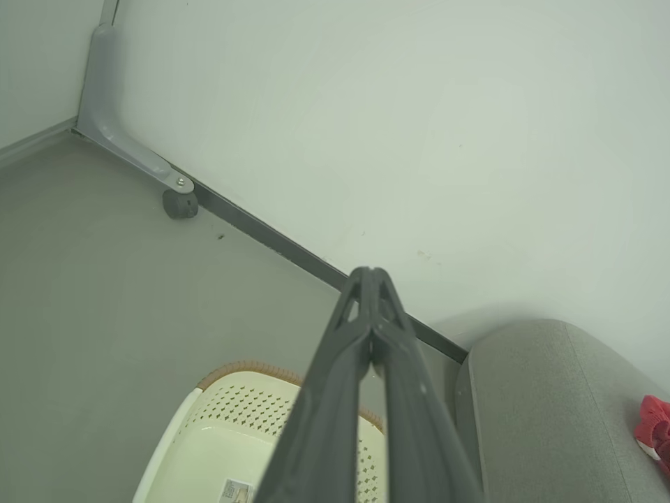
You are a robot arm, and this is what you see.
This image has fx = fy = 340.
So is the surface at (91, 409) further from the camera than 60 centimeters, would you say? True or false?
false
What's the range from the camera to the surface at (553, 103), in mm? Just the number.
486
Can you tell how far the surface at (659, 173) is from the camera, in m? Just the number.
0.50
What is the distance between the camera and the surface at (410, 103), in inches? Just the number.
21
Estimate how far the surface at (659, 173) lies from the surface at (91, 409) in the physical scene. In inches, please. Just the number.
36
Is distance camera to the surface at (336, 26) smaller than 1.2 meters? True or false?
true
